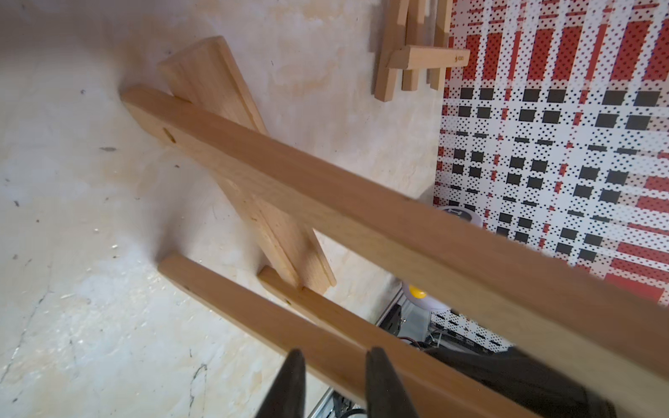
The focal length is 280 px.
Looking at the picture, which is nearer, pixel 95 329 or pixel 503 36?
pixel 95 329

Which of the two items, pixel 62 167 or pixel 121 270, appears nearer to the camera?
pixel 62 167

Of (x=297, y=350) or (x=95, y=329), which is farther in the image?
(x=95, y=329)

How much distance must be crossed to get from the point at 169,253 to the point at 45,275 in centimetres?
5.6

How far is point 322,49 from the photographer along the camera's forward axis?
24.5 centimetres

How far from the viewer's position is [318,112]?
0.259 metres

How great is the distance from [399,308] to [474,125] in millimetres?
356

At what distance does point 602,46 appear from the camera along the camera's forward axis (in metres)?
0.395

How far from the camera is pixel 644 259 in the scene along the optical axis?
0.462 metres

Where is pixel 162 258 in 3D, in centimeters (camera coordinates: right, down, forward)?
(-10.8, 2.9, 17.9)

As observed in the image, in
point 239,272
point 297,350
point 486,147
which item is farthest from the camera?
point 486,147

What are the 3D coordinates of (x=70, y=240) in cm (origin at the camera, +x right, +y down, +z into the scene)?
(-13.1, 1.4, 14.1)

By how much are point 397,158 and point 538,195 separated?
11.89 inches

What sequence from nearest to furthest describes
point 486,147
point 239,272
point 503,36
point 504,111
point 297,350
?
point 297,350 < point 239,272 < point 503,36 < point 504,111 < point 486,147

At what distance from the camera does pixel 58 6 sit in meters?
0.118

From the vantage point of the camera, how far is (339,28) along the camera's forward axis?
25.5 cm

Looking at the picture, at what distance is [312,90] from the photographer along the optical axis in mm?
247

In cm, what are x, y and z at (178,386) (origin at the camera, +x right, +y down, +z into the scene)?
(-11.5, 12.2, 21.1)

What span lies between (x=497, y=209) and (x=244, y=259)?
52.6cm

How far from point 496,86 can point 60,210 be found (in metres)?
0.580

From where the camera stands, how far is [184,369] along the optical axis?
0.211 metres

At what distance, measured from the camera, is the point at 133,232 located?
0.162 metres

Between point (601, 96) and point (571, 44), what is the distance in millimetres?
83
